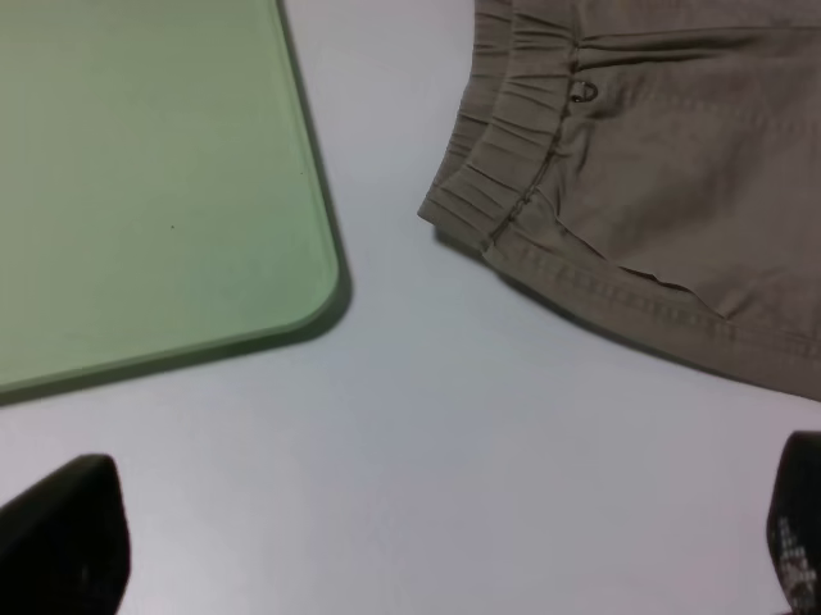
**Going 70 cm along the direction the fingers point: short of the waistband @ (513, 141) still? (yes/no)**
no

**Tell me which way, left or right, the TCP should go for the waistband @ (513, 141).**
It's right for the waistband @ (513, 141).

